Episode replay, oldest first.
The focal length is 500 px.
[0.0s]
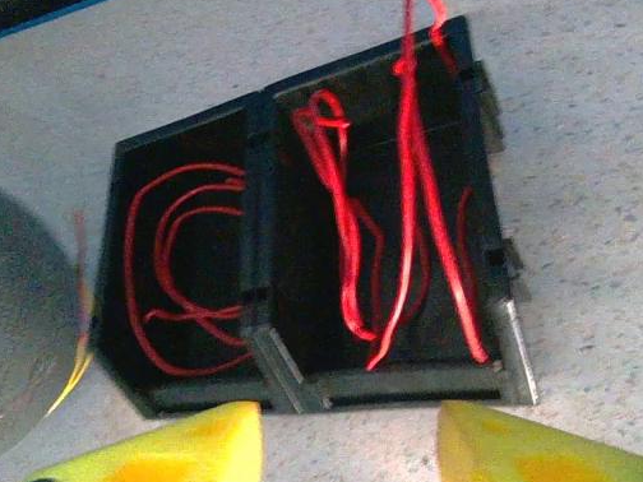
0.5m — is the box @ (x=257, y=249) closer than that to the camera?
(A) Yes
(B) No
(A)

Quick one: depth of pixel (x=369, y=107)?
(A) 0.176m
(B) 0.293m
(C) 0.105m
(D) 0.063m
(B)

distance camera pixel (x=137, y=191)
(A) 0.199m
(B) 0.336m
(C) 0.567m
(B)

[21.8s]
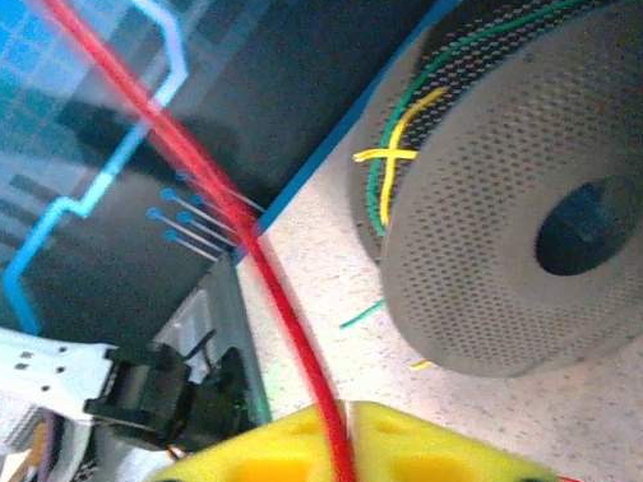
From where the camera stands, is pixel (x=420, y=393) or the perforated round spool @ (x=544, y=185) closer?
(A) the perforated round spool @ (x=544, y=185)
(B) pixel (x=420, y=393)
(A)

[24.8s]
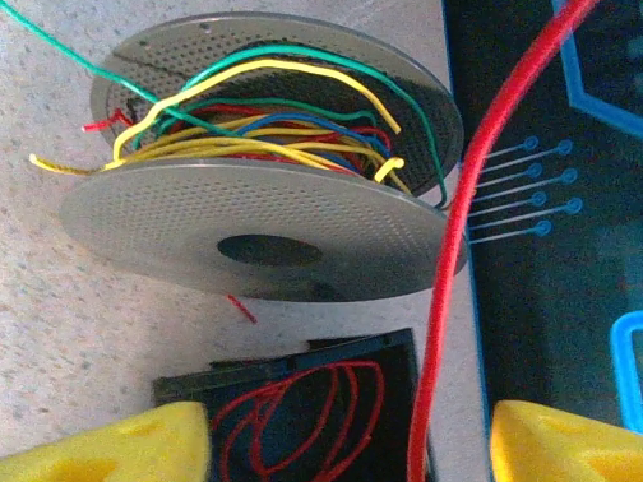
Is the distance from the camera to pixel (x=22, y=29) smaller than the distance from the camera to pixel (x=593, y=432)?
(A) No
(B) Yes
(A)

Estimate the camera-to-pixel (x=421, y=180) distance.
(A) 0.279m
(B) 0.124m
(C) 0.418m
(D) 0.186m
(A)

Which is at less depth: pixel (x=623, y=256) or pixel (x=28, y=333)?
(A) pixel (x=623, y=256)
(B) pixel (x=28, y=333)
(B)

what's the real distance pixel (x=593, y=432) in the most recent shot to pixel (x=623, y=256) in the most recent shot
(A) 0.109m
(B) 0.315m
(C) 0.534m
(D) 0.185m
(C)

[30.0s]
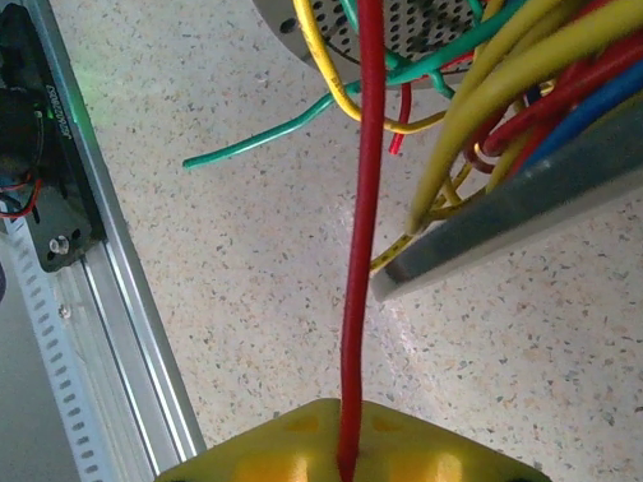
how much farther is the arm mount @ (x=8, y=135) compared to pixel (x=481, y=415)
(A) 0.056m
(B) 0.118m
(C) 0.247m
(B)

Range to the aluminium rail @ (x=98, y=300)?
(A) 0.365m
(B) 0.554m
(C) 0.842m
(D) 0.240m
(A)

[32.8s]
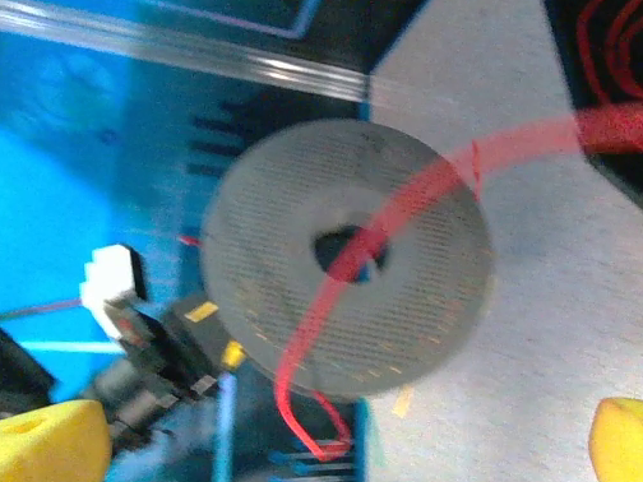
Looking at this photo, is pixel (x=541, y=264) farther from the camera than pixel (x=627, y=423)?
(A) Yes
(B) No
(A)

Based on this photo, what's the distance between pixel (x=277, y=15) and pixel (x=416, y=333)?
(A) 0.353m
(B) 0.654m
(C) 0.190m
(B)

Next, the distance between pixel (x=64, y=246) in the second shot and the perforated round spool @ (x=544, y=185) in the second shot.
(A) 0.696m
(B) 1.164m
(A)

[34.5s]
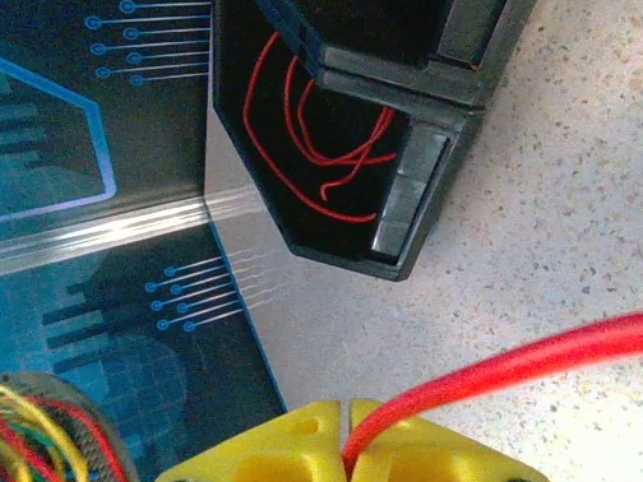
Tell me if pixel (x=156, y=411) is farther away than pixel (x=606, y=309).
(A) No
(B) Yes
(B)

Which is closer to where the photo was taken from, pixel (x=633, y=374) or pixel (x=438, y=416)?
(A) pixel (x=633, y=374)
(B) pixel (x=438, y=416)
(A)

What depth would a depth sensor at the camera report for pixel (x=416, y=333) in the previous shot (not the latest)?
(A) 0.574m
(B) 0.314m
(B)

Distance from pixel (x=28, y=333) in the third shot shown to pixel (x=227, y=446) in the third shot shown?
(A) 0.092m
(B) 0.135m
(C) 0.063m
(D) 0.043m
(B)

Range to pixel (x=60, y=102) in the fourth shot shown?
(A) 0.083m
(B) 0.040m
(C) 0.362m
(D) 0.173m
(C)

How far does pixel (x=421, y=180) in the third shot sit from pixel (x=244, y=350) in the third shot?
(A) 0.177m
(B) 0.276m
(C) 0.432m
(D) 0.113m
(A)

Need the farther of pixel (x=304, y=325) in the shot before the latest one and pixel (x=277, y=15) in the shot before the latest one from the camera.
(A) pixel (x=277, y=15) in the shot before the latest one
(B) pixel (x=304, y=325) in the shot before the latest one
(A)

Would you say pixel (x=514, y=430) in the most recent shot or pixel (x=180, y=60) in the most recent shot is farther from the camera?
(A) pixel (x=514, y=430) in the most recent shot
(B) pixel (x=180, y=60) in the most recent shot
(B)

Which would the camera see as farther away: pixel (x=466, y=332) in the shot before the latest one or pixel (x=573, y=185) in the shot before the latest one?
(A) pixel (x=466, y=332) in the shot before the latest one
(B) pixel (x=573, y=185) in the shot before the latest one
(B)

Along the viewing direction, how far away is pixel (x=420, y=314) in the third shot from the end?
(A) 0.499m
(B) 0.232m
(B)

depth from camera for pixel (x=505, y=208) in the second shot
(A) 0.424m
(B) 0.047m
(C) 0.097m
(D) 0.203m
(D)

